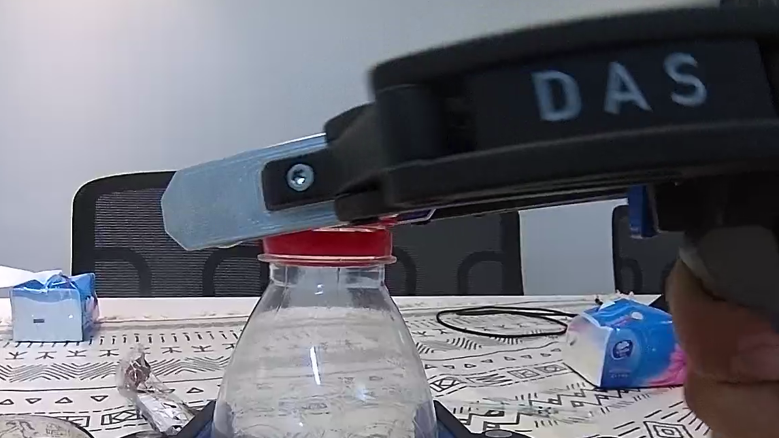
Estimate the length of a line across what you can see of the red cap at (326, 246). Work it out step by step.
True span ~ 2.8 cm
Opposite edges: (264, 249), (391, 244)
Span in the image = sqrt((391 - 264)**2 + (249 - 244)**2) = 127 px
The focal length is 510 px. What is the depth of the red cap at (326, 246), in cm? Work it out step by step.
Distance from the camera = focal length * true span / span in the image = 510 * 2.8 / 127 = 11.2 cm
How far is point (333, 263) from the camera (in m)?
0.106
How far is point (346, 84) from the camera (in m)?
1.723
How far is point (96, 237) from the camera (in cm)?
97.6
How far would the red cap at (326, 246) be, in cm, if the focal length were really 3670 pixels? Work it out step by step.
Distance from the camera = focal length * true span / span in the image = 3670 * 2.8 / 127 = 80.9 cm
